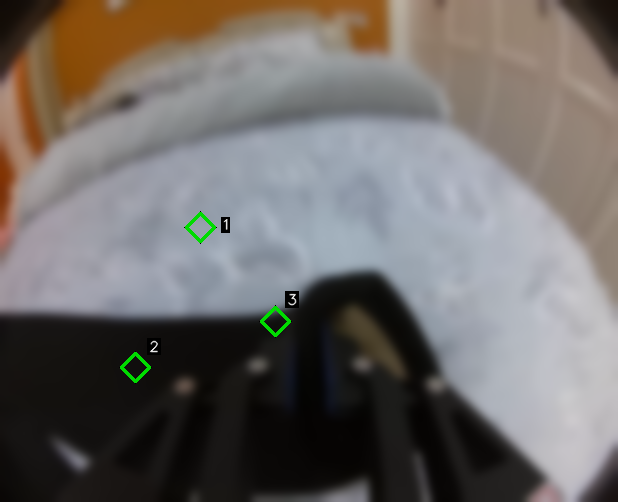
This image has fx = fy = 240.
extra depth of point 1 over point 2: 119 mm.
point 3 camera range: 171 mm.
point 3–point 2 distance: 128 mm.
